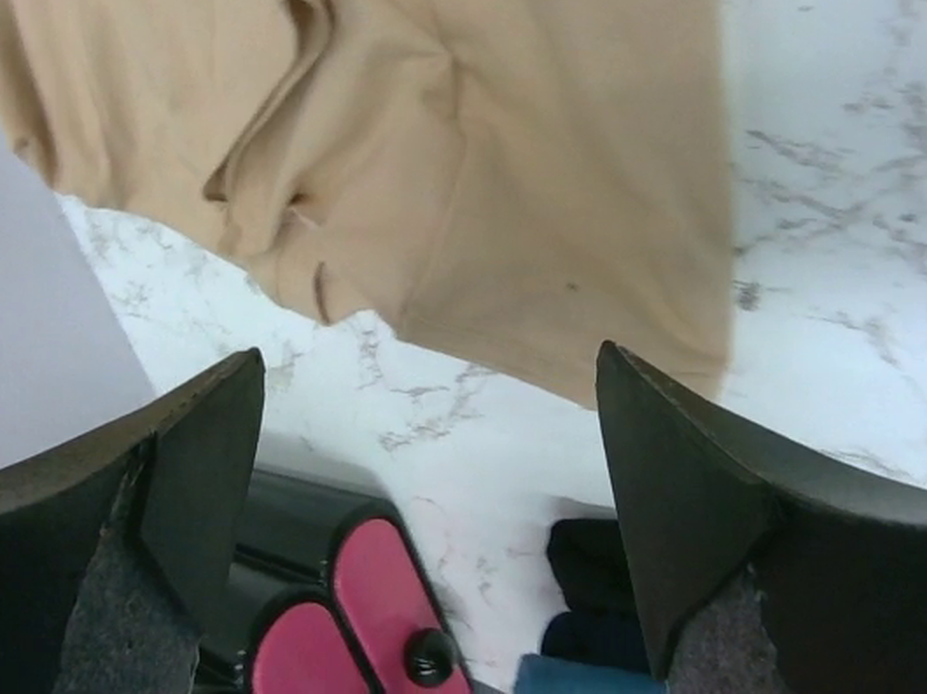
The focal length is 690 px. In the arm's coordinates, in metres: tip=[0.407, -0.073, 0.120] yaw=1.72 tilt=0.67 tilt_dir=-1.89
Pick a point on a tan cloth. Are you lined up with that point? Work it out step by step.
Tan cloth: at (415, 83)
Spot straight below the gripper: (616, 186)
Offset right in the picture ≈ -0.069 m
Offset up in the picture ≈ 0.024 m
Picture right, in the arm's axes = (cos(yaw), sin(yaw)) = (cos(1.72), sin(1.72)) = (-0.149, 0.989)
Picture up, in the arm's axes = (-sin(yaw), cos(yaw)) = (-0.989, -0.149)
Move = offset right × picture right + offset up × picture up = -0.069 × (-0.149, 0.989) + 0.024 × (-0.989, -0.149) = (-0.013, -0.072) m
Goal = tip + move = (0.407, -0.073) + (-0.013, -0.072) = (0.394, -0.145) m
Length of the move = √((-0.013)² + (-0.072)²) = 0.073 m
Lined up (within 0.02 m)? 0.073 ≥ 0.02, so no
